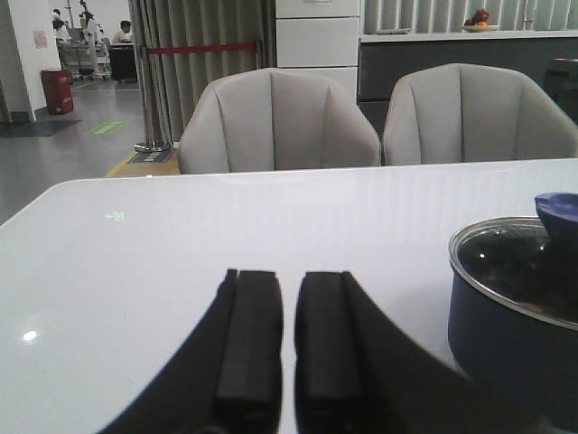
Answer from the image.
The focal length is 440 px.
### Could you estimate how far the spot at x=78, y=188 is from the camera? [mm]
Roughly 779 mm from the viewpoint.

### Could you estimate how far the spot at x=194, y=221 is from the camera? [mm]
Roughly 664 mm from the viewpoint.

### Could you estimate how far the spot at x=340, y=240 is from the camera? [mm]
Roughly 597 mm from the viewpoint.

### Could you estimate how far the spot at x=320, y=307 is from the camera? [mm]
Roughly 104 mm from the viewpoint.

